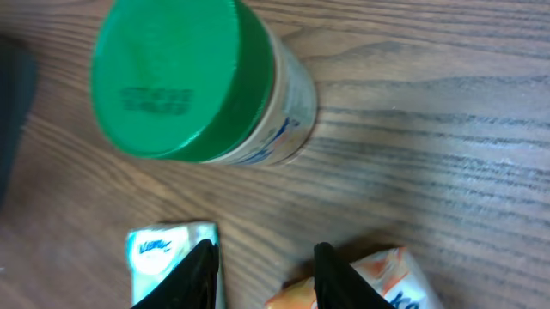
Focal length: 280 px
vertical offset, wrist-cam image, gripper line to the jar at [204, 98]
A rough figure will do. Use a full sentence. The up/down move of the end effector in its own frame that lines it up with the jar at [204, 98] is 2 in up.
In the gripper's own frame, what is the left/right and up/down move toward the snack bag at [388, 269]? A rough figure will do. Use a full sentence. To aim the arm at the snack bag at [388, 269], jog it 2 in to the right and 1 in down.
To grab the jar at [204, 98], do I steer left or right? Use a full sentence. The side of the gripper that the jar at [204, 98] is on is the left.
